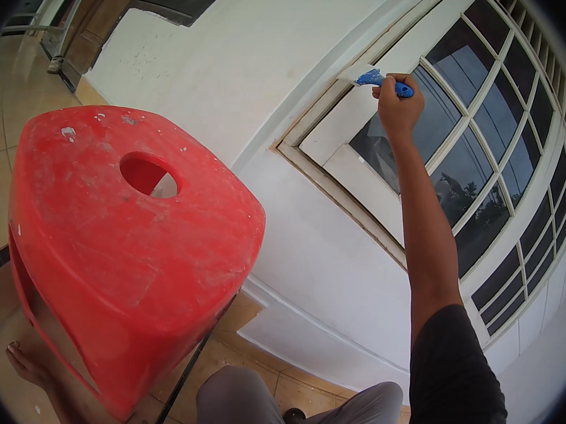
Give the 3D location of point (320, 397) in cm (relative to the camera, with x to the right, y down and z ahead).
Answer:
(19.2, 91.5, 78.1)

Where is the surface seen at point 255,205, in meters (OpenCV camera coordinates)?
(-0.032, -0.007, 0.251)

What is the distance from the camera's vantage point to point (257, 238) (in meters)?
0.21

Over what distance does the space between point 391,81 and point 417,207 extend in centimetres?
20.1

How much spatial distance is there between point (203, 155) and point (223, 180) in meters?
0.05

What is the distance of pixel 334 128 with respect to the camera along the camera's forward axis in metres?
0.45

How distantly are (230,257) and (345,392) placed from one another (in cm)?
130.1

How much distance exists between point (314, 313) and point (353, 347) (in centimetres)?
26.1

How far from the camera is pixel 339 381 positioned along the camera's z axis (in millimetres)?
806

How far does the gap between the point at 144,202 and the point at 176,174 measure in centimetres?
6.7

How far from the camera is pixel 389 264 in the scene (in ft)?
1.91

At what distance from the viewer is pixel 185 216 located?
0.16 meters

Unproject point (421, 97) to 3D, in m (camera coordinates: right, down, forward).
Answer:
(0.217, -0.180, 0.257)

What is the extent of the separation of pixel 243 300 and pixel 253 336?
186 mm

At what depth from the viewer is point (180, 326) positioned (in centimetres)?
9.1

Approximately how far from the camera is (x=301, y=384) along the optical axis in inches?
31.54

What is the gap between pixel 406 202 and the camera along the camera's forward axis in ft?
1.01

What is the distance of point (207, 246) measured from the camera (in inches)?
5.94
